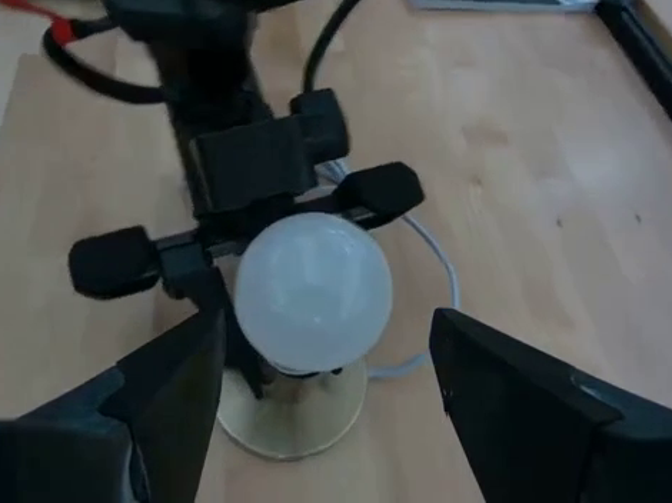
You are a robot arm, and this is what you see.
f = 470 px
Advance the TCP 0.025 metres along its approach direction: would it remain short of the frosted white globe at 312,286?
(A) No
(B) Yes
(B) Yes

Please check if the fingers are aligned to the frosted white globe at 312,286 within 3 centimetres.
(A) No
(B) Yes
(B) Yes

